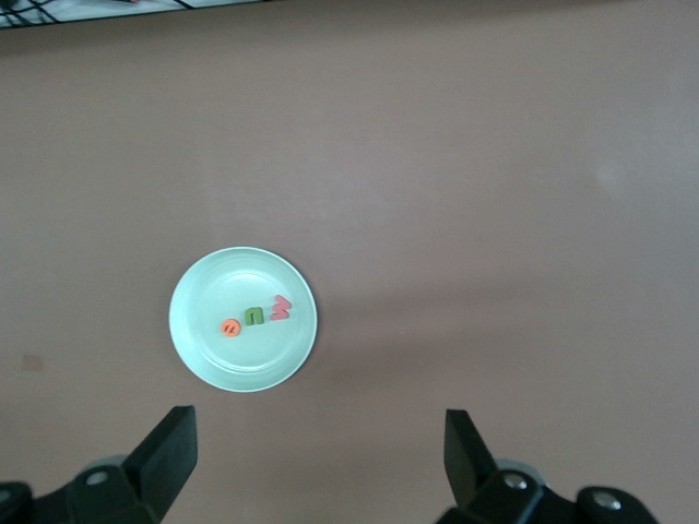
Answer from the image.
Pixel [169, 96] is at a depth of 22.7 inches.
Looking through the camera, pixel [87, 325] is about 23.4 inches away.
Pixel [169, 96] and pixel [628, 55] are 24.8 inches apart.
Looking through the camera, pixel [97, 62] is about 22.6 inches away.
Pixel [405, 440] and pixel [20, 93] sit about 28.4 inches from each other.
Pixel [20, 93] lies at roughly 22.7 inches from the camera.
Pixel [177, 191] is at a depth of 23.0 inches.
